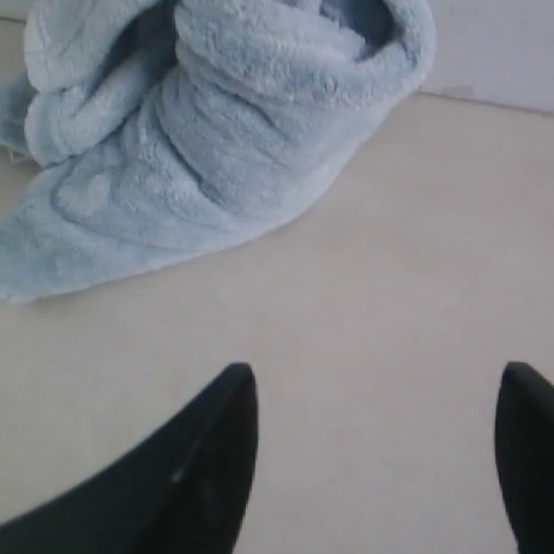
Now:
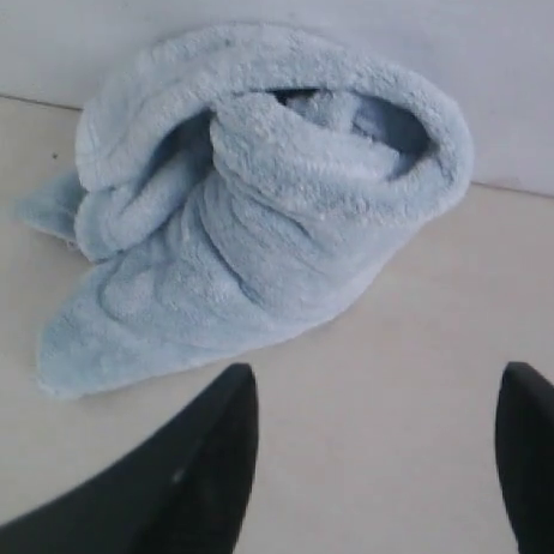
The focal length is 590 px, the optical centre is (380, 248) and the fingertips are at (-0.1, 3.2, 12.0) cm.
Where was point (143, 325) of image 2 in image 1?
[100, 226]
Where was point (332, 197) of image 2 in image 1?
[301, 76]
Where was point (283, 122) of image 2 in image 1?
[253, 1]
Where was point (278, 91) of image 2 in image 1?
out of view
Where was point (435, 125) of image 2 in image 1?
[401, 7]
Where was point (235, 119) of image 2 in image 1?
[203, 0]
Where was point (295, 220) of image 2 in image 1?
[261, 108]
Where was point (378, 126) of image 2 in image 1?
[344, 13]
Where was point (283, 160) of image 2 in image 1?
[253, 38]
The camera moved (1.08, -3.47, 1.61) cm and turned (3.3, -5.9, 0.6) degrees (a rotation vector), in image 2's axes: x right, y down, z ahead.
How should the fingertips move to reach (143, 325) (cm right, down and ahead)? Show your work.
In image 1: (100, 226)
Lens distortion: small
Corrected for the turn = (100, 226) rotated by (-3.3, 5.9, -0.6) degrees = (171, 263)
Parallax in y = 263 - 325 = -62 px
Pixels from centre = 263 - 248 = 15 px
Depth = (focal length × move down - pixels from centre × move ahead) / parallax = (590 × (-3.47) - 15 × 1.61) / (-62) = (-2047.3 - 24.15) / (-62) = -2071.45 / (-62) = 33.4 cm
Right of the camera = (x - centre x) × depth / focal length = (143 - 380) × 33.4 / 590 = -13.4 cm
Down from the camera = (y - centre y) × depth / focal length = (325 - 248) × 33.4 / 590 = 4.4 cm
From the fingertips = (right, down, depth) - fingertips = (-13.4, 4.4, 33.4) - (-0.1, 3.2, 12.0) = (-13.3, 1.2, 21.4) cm
Between the fingers? no
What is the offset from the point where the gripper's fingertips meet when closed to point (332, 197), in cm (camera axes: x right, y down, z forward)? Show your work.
In image 1: (301, 76)
Lens distortion: small
Corrected for the turn = (301, 76) rotated by (-3.3, 5.9, -0.6) degrees = (361, 114)
Parallax in y = 114 - 197 = -83 px
Pixels from centre = 114 - 248 = -134 px
Depth = (focal length × move down - pixels from centre × move ahead) / parallax = (590 × (-3.47) - (-134) × 1.61) / (-83) = (-2047.3 - (-215.74)) / (-83) = -1831.56 / (-83) = 22.1 cm
Right of the camera = (x - centre x) × depth / focal length = (332 - 380) × 22.1 / 590 = -1.8 cm
Down from the camera = (y - centre y) × depth / focal length = (197 - 248) × 22.1 / 590 = -1.9 cm
From the fingertips = (right, down, depth) - fingertips = (-1.8, -1.9, 22.1) - (-0.1, 3.2, 12.0) = (-1.7, -5.1, 10.1) cm
Between the fingers? no
